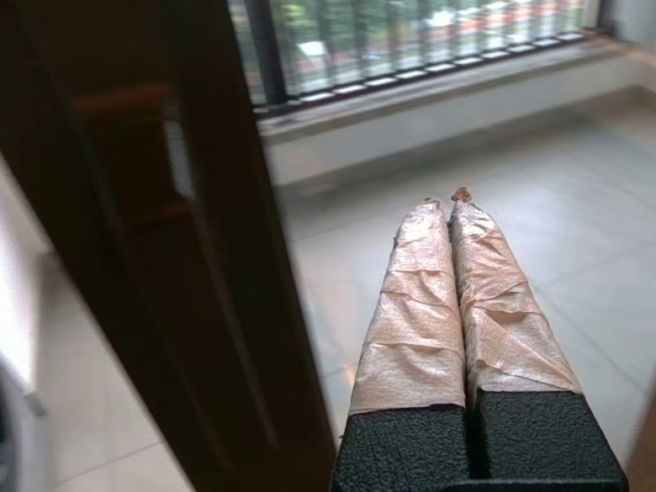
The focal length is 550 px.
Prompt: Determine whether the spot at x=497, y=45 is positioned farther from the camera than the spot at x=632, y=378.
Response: yes

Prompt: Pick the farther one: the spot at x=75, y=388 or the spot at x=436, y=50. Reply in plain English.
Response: The spot at x=436, y=50.

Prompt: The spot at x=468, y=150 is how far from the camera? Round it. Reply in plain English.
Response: About 8 feet from the camera.

